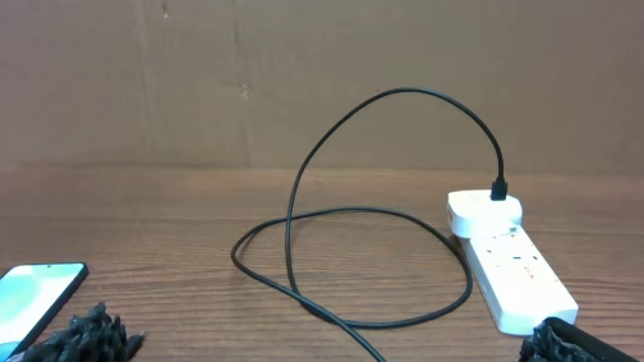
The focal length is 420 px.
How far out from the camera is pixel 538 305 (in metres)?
0.32

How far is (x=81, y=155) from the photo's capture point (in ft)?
2.23

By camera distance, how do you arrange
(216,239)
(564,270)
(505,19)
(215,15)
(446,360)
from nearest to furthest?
(446,360) < (564,270) < (216,239) < (505,19) < (215,15)

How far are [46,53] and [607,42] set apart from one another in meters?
0.78

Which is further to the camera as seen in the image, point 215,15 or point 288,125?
point 288,125

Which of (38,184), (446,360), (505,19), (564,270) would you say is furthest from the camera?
(38,184)

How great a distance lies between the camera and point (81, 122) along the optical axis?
65.5cm

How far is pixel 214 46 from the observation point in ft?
1.92

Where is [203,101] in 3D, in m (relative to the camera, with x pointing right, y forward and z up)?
(-0.175, 0.621, 0.117)

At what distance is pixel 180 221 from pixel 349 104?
11.03 inches

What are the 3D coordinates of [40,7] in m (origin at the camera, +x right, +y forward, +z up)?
(-0.394, 0.590, 0.244)

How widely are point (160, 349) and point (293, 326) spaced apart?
0.11m

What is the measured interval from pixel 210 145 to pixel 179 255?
0.24 m

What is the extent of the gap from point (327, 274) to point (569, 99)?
42.2cm

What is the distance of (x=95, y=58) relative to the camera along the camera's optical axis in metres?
0.61

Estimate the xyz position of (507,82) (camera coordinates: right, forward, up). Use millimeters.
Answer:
(256, 561, 135)

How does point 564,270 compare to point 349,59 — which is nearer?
point 564,270

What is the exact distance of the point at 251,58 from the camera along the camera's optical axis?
0.59 m

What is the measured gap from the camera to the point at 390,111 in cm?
59.8

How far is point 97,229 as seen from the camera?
50.0 centimetres

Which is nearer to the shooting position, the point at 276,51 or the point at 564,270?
the point at 564,270

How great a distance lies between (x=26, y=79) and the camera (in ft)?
2.09

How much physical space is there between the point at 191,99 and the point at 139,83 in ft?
0.26
